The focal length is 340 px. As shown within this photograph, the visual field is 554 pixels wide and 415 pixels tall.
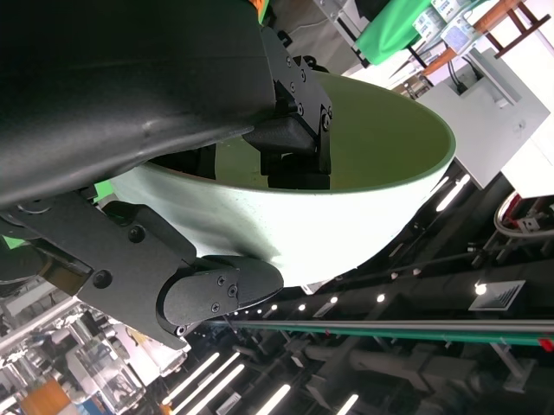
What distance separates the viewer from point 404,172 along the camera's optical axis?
0.201m

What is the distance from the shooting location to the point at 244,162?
243 millimetres

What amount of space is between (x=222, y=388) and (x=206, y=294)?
7.241 m

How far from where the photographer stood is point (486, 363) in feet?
11.562

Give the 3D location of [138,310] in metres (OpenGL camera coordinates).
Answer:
(-0.038, -0.027, -0.089)

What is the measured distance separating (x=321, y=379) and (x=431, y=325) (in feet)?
6.536

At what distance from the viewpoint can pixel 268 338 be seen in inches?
294.40

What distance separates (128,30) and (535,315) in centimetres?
469.6

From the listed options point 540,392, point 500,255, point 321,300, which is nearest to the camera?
point 540,392

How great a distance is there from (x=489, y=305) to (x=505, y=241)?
5.361ft

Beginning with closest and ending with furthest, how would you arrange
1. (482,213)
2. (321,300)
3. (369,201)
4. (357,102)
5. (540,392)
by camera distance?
1. (369,201)
2. (357,102)
3. (540,392)
4. (482,213)
5. (321,300)

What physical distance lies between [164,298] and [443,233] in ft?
20.456

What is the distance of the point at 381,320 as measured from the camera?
17.213 feet

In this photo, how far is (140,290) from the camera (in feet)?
0.290

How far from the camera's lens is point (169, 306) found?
3.72 inches

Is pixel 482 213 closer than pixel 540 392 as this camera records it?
No

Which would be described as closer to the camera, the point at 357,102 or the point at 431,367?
the point at 357,102

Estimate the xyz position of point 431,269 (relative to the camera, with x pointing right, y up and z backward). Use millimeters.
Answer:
(2402, -978, -5412)

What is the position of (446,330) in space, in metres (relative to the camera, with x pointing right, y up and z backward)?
(1.833, -1.365, -3.742)

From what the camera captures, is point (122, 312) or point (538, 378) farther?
point (538, 378)

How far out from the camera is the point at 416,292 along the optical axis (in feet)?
16.990

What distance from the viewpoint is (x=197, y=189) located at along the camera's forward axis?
0.107 meters

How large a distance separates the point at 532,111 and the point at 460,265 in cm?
449.2
